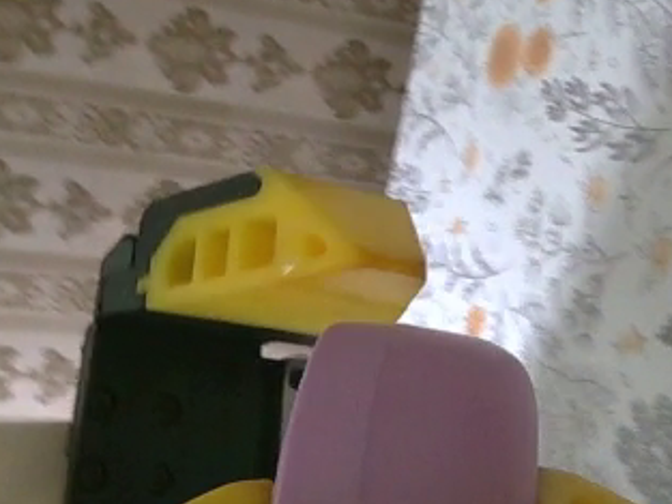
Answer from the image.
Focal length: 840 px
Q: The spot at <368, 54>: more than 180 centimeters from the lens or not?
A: no
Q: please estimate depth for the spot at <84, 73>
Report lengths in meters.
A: around 0.655 meters
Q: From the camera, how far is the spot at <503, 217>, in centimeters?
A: around 48.8 centimeters
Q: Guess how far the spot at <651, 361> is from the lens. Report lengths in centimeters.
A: around 35.8 centimeters
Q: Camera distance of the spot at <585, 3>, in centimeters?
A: around 42.6 centimeters
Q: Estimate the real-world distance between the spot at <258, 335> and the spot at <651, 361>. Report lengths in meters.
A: around 0.216 meters
